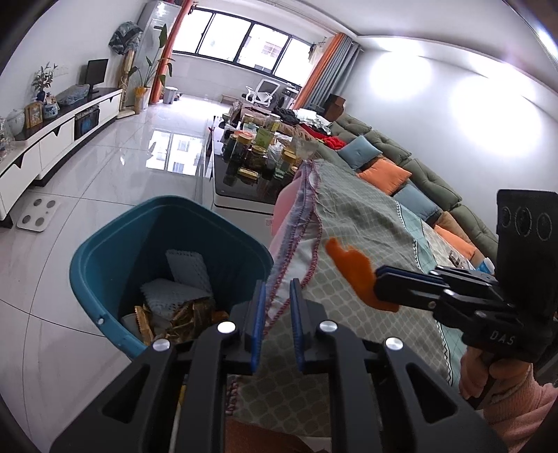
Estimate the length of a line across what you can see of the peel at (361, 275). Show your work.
Physical size ≈ 1.9 cm
Edges: (349, 285), (372, 268)
Size in the image = √((372 − 349)² + (285 − 268)²) = 29 px
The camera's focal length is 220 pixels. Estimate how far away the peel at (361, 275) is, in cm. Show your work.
Depth = focal length × physical size / size in the image = 220 × 1.9 / 29 = 14.4 cm
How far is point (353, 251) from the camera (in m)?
0.143
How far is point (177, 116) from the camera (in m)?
2.435
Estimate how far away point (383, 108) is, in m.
2.391
